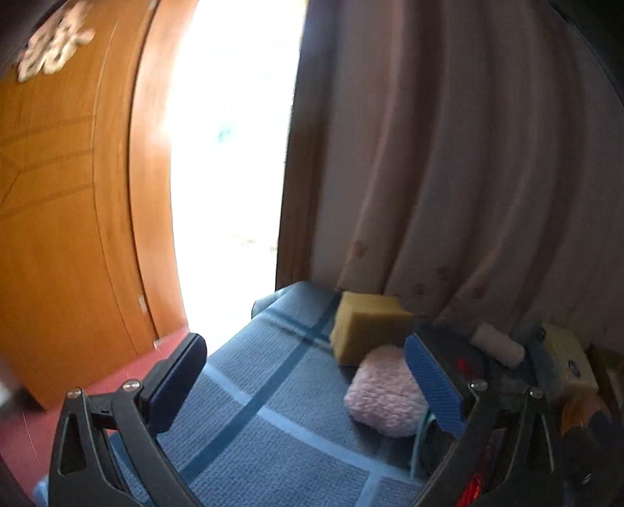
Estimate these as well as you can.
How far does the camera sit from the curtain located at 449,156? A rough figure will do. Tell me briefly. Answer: The curtain located at 449,156 is at a depth of 0.18 m.
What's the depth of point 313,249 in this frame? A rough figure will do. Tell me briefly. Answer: The distance between the lens and point 313,249 is 0.36 m.
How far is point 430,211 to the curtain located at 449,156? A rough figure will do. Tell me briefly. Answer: As the crow flies, point 430,211 to the curtain located at 449,156 is 0.06 m.
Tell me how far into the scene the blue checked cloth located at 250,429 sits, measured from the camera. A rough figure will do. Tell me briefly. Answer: The range from the camera to the blue checked cloth located at 250,429 is 0.14 m.
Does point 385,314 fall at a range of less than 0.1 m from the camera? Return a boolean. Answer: false
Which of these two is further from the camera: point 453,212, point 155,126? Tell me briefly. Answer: Of point 453,212 and point 155,126, the one with the larger depth is point 155,126.
